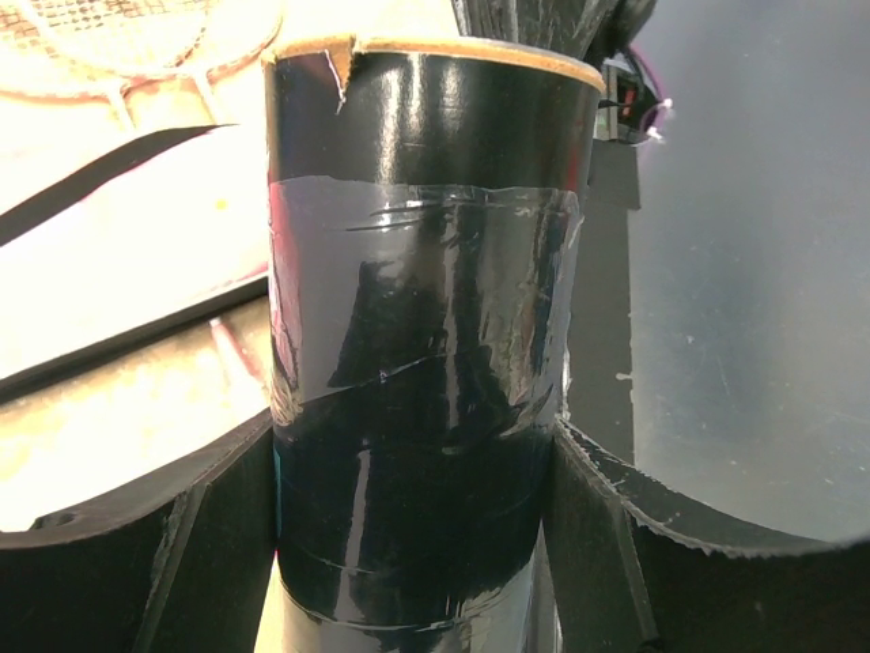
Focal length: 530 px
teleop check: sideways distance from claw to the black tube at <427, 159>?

Right: 0.6 centimeters.

